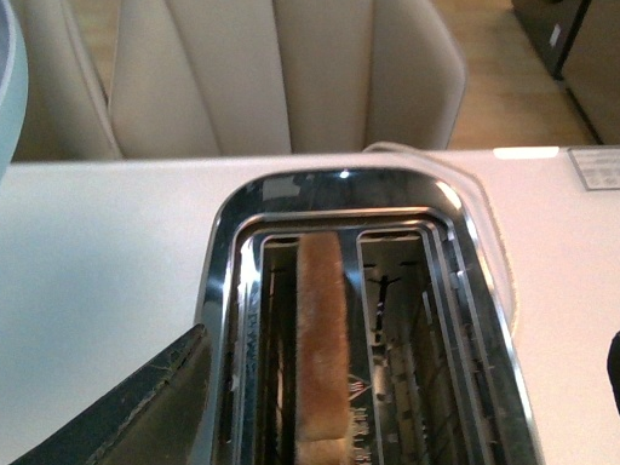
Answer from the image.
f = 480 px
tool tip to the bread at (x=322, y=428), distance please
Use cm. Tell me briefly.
9.2 centimeters from the fingertips.
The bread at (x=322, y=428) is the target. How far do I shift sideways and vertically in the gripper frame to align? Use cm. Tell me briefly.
Shift 2.5 centimeters to the left and 7.8 centimeters down.
